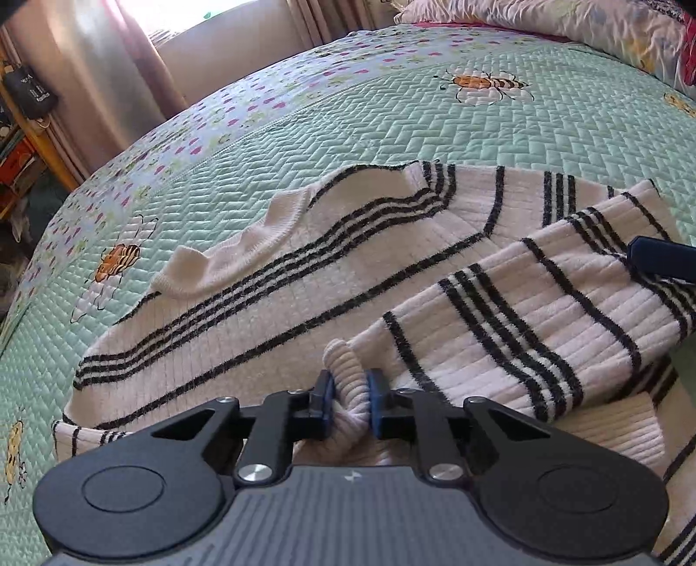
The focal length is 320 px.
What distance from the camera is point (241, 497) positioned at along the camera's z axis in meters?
0.052

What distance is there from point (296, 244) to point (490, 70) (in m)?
0.484

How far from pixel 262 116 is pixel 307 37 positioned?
63.26 inches

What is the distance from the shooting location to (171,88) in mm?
1349

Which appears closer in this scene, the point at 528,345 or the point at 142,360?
the point at 528,345

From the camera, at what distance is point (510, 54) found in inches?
18.40

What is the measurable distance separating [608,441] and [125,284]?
16.98 inches

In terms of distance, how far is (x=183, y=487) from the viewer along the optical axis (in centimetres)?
5.1

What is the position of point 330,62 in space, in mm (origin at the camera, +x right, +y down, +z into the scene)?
(-57, -629, 690)

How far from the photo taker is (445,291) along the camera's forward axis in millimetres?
171

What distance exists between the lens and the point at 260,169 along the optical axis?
0.362 metres

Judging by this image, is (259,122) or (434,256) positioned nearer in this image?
(434,256)

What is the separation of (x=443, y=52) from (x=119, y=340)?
772 millimetres

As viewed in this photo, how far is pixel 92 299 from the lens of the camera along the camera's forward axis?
0.323 m

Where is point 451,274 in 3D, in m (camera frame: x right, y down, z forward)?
(0.056, -0.015, 0.177)

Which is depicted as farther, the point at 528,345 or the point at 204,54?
the point at 204,54

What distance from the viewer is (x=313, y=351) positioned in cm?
17.2

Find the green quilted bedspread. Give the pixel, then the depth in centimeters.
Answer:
(391, 122), 34.8 centimeters
